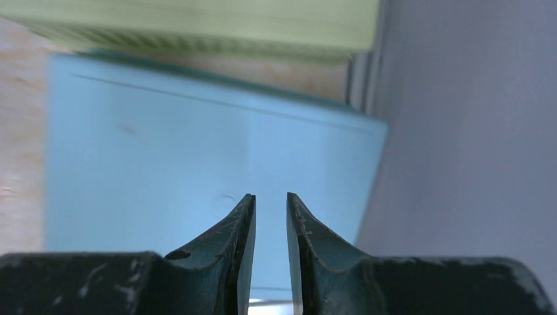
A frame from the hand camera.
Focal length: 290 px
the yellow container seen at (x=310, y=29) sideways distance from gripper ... right by 0.029 m
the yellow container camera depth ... 0.220 m
